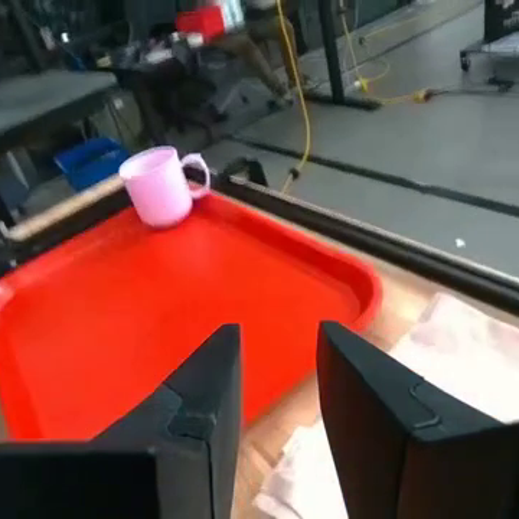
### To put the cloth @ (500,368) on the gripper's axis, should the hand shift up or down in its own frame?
Go down.

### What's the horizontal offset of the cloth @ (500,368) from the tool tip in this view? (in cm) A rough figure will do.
19 cm right, more or less.

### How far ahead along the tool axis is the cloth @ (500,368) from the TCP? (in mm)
Something like 200 mm.

